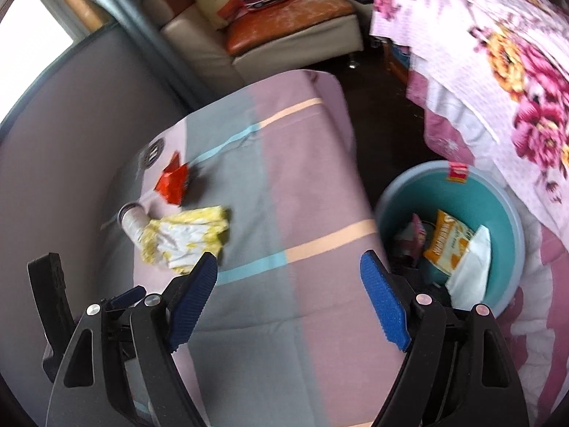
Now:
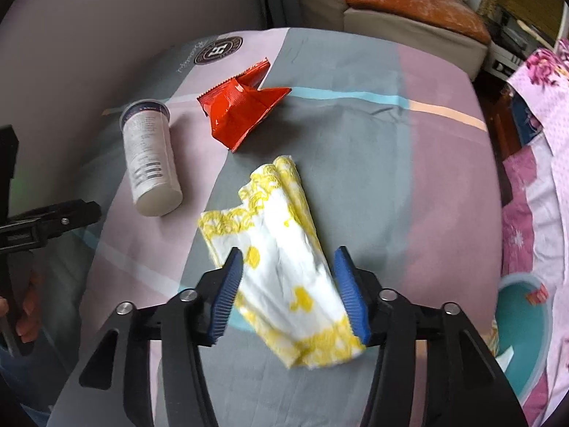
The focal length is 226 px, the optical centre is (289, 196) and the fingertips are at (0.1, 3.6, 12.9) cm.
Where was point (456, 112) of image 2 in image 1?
[292, 107]
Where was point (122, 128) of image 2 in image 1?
[121, 224]
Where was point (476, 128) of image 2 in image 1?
[308, 107]
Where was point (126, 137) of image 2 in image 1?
[126, 227]
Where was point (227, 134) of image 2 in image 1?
[173, 199]
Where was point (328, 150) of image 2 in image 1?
[223, 179]
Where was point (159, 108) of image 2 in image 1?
[136, 205]
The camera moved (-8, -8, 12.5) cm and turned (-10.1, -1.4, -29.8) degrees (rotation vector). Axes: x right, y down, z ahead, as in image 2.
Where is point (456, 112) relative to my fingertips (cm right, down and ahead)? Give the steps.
Match in image 1: (292, 107)
Lens distortion: too large to triangulate
Depth ≈ 17.5 cm
Right of the camera ≈ 17.4 cm
Down from the camera ≈ -8.7 cm
Offset = (right, down, depth) − fingertips = (17.4, -8.7, 17.5) − (0.1, 3.6, 12.9) = (17.3, -12.3, 4.6) cm
Between the fingers? no
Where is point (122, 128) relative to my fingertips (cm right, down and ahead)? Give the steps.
Match in image 1: (121, 224)
Lens distortion: too large to triangulate
Depth ≈ 17.5 cm
Right of the camera ≈ -17.0 cm
Down from the camera ≈ -7.0 cm
Offset = (right, down, depth) − fingertips = (-17.0, -7.0, 17.5) − (0.1, 3.6, 12.9) = (-17.1, -10.6, 4.6) cm
Between the fingers? no
